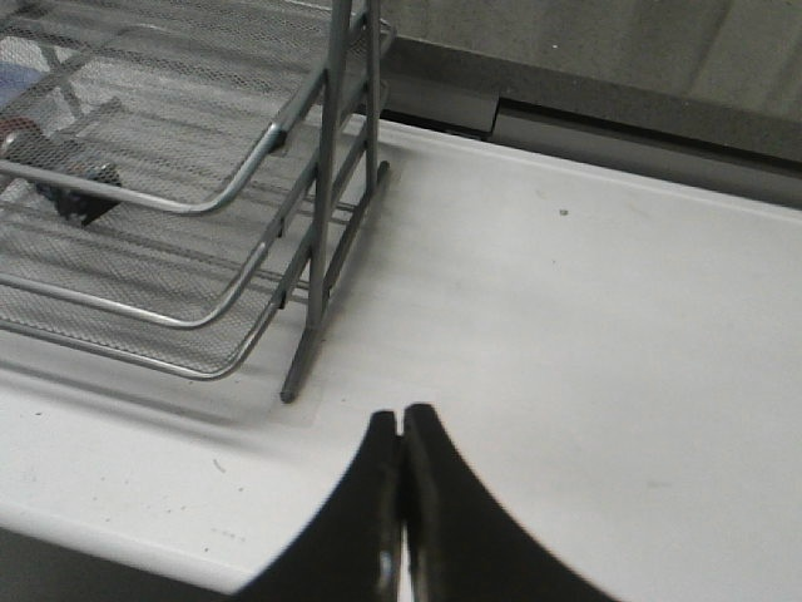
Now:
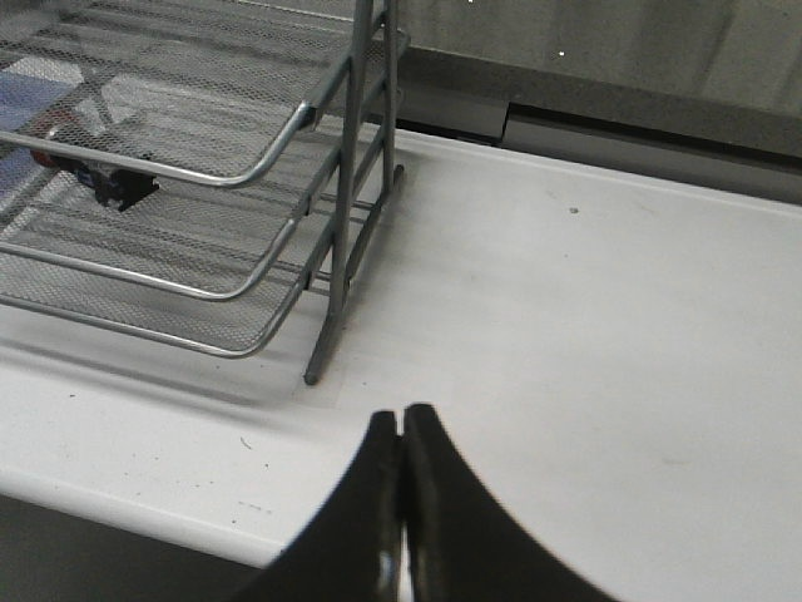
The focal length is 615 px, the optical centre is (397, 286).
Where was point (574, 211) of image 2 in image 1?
[564, 213]
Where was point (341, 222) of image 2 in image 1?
[318, 236]
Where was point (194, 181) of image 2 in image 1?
[159, 208]
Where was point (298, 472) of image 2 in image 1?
[272, 497]
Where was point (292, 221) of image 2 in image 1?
[264, 244]
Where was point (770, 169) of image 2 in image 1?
[765, 171]
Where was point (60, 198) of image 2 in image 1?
[30, 197]
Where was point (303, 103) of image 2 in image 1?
[274, 124]
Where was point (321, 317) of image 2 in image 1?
[299, 329]
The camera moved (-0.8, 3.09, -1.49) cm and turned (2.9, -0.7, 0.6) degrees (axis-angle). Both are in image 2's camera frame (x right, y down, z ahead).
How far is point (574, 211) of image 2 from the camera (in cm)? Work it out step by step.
Same point in image 1: (564, 213)
Lens distortion: small
Corrected for the turn = (564, 213) rotated by (-2.9, 0.7, -0.6) degrees = (571, 242)
Disparity in y = 242 - 211 = 31 px
Pixels from centre = 242 - 286 = -44 px
Depth = (focal length * move down - pixels from centre * move ahead) / disparity = (615 * 3.09 - (-44) * (-1.49)) / 31 = (1900.35 - 65.56) / 31 = 1834.79 / 31 = 59.2 cm
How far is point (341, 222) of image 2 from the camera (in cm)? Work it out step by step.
Same point in image 1: (318, 236)
Lens distortion: small
Corrected for the turn = (318, 236) rotated by (-2.9, 0.7, -0.6) degrees = (325, 268)
Disparity in y = 268 - 222 = 46 px
Pixels from centre = 268 - 286 = -18 px
Depth = (focal length * move down - pixels from centre * move ahead) / disparity = (615 * 3.09 - (-18) * (-1.49)) / 46 = (1900.35 - 26.82) / 46 = 1873.53 / 46 = 40.7 cm
